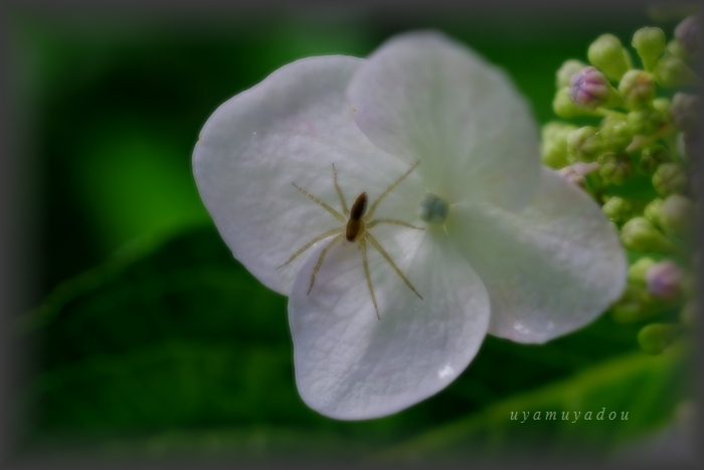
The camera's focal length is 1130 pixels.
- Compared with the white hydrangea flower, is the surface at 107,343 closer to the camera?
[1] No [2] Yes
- 1
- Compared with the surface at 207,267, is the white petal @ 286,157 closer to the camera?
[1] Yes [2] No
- 1
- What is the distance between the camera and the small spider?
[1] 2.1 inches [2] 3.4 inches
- 2
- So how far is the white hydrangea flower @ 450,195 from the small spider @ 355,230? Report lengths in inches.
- 0.3 inches
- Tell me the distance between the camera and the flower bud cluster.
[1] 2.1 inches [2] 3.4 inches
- 2
